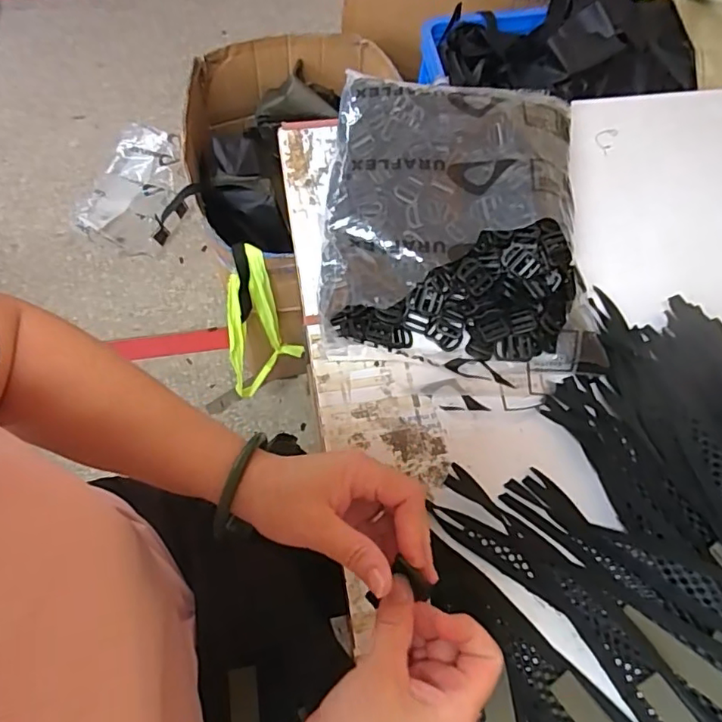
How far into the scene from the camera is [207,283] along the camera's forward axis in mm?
1404

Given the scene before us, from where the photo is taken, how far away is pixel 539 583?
1.502ft

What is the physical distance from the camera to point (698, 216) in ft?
2.115

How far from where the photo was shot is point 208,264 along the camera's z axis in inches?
56.18

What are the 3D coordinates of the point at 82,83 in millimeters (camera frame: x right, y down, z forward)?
(-811, -808, 1604)

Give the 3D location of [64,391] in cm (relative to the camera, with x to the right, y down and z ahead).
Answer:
(-18.6, 1.9, 34.5)

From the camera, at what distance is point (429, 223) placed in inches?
22.06

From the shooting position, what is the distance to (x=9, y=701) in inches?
8.62

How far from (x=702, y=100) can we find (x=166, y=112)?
1.352 metres

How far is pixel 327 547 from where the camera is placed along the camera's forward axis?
31.9 cm

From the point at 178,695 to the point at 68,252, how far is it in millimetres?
1300

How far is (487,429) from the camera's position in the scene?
1.682 ft

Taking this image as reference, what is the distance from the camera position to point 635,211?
63.5 cm

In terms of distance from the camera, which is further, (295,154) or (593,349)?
(295,154)

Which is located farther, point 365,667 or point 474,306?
point 474,306

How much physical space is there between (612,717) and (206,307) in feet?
3.895

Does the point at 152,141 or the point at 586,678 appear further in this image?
the point at 152,141

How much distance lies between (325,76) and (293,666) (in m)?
1.089

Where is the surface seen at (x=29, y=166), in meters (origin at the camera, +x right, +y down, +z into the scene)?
(-0.899, -0.528, 1.491)

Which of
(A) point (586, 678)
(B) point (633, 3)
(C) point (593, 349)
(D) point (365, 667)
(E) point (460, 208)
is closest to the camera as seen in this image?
(D) point (365, 667)

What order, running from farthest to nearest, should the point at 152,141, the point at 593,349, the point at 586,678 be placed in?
the point at 152,141, the point at 593,349, the point at 586,678

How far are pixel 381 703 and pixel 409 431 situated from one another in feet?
0.827

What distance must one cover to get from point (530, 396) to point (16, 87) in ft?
5.671
